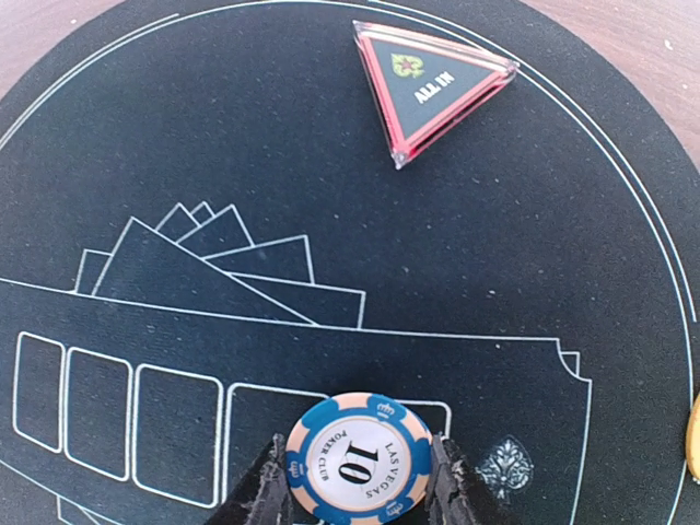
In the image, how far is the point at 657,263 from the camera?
0.365 feet

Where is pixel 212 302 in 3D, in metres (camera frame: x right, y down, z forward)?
(-0.046, 0.014, 0.114)

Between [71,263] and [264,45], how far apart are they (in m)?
0.123

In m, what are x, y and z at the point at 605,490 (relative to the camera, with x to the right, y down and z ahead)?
(0.088, 0.081, 0.092)

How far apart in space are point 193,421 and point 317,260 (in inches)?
2.64

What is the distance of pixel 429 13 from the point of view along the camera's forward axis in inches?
5.62

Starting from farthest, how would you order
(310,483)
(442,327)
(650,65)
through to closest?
(650,65)
(442,327)
(310,483)

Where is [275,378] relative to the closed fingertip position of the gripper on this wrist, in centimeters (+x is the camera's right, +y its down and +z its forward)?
(-2.6, -1.8, 1.5)

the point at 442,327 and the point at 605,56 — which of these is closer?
the point at 442,327

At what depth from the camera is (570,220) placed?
0.383ft

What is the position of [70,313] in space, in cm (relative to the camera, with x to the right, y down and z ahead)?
(-11.1, 2.1, 11.4)

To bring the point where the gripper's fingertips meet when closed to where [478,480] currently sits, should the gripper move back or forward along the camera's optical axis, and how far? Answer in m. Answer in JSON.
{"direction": "back", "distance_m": 0.025}

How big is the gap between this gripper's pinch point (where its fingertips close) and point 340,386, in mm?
23

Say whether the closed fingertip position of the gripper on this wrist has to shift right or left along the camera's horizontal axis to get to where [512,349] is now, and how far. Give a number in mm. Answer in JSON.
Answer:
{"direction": "right", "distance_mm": 48}

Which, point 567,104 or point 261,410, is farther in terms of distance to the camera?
point 567,104

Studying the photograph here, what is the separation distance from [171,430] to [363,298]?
0.078 meters

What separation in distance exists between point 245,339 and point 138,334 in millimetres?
41

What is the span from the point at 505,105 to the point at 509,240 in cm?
5.6

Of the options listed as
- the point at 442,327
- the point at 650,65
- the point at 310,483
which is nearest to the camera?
the point at 310,483

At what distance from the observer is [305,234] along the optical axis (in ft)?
0.388

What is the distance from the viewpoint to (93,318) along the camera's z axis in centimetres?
11.4

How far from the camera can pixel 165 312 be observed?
11.4 centimetres

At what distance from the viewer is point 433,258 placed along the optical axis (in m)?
0.115

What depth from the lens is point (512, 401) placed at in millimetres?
103

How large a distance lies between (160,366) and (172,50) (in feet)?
0.467

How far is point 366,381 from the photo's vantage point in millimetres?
107

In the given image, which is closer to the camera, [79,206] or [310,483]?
[310,483]
